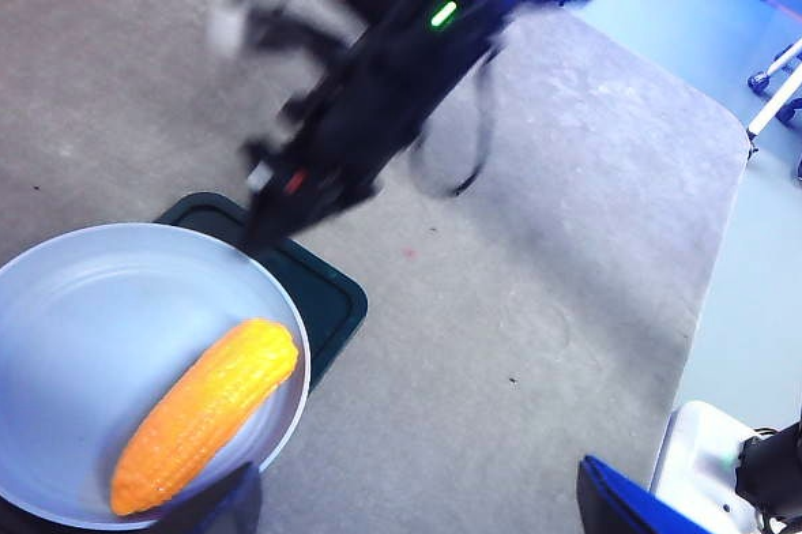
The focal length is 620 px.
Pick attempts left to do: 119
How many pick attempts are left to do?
119 pick attempts
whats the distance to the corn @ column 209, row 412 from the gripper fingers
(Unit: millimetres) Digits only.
269
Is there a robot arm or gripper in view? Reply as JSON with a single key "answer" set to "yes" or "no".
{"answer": "yes"}
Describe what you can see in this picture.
A yellow-orange ear of corn lies in a round, pale shallow dish at the left, which overlaps a dark green flat item. A blurred black robot arm reaches in from the top over a grey surface. Beyond the surface's edge on the right are a pale blue floor, some white legs with casters, and a white and black device.
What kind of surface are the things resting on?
They are resting on a grey tabletop.
